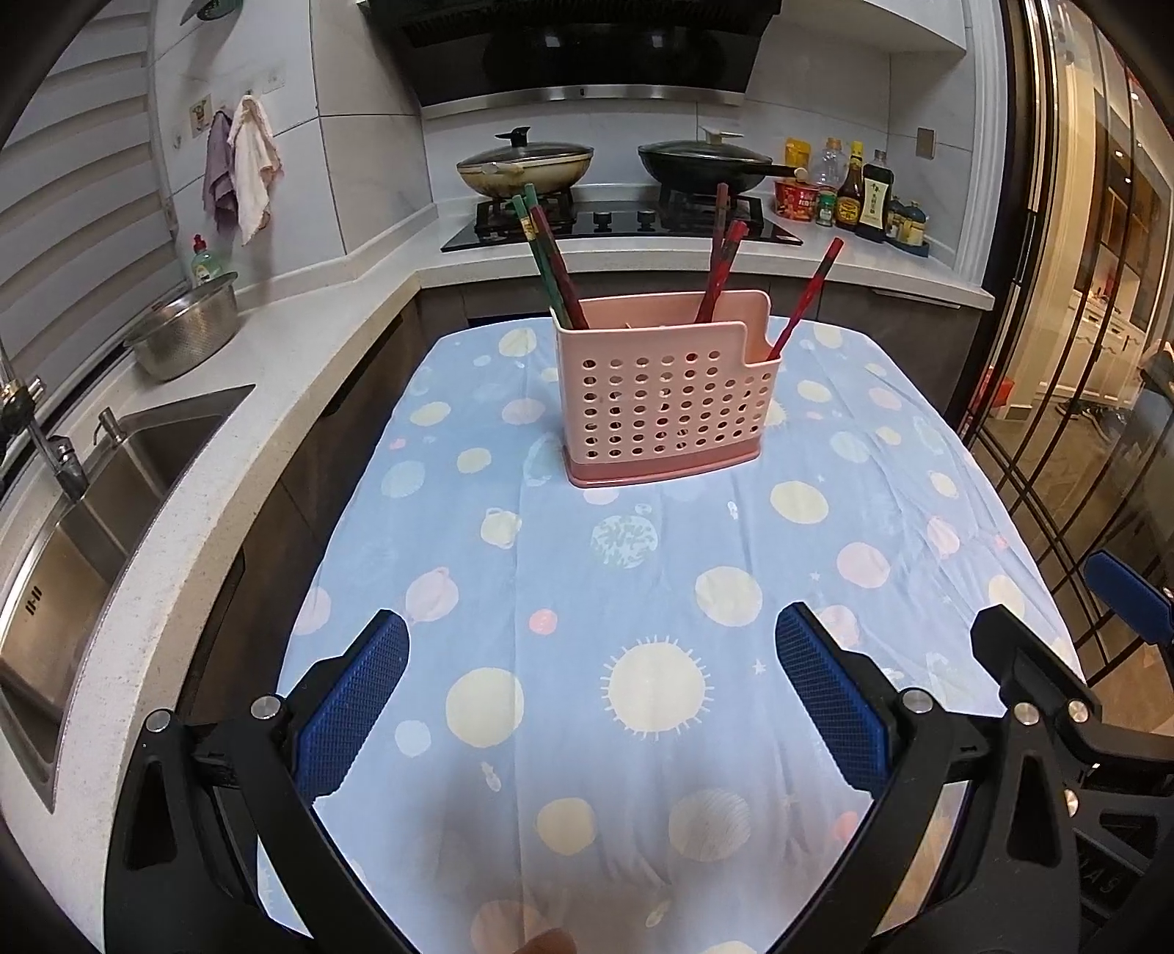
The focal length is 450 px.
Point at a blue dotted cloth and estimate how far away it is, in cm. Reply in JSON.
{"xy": [596, 753], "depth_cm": 23.2}
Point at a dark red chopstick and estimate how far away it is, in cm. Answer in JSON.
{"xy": [723, 197], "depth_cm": 29.5}
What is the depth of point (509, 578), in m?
0.33
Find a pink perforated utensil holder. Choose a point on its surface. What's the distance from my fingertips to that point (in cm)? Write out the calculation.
Where the fingertips would meet: at (587, 593), depth ≈ 13.1 cm
Pink perforated utensil holder: at (666, 395), depth ≈ 33.9 cm
Ahead = object depth - fingertip depth = 33.9 - 13.1 = 20.8 cm
Right of the fingertips ≈ 6.0 cm
Down from the fingertips ≈ -9.6 cm
Straight-line distance = sqrt(ahead^2 + right^2 + down^2) = sqrt(20.8^2 + 6.0^2 + (-9.6)^2) = 23.7 cm
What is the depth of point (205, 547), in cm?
27.7
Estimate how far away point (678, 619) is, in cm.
29.6
